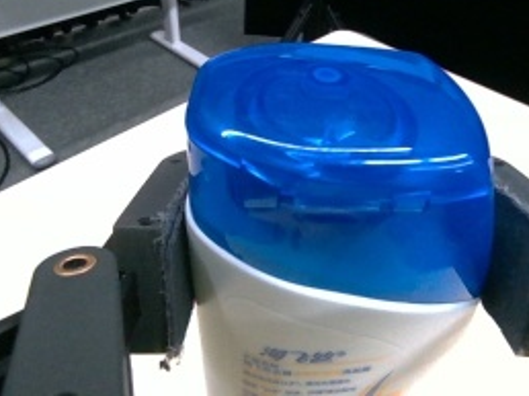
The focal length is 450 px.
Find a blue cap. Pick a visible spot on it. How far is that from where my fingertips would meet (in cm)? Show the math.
Where the fingertips would meet: pixel (329, 179), depth ≈ 11.4 cm
Blue cap: pixel (341, 191), depth ≈ 6.5 cm
Ahead = object depth - fingertip depth = 6.5 - 11.4 = -4.9 cm
Right of the fingertips ≈ -0.2 cm
Down from the fingertips ≈ -0.1 cm
Straight-line distance = sqrt(ahead^2 + right^2 + down^2) = sqrt((-4.9)^2 + (-0.2)^2 + (-0.1)^2) = 4.9 cm
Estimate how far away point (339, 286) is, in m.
0.070
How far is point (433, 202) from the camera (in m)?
0.067
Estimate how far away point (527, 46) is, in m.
0.861
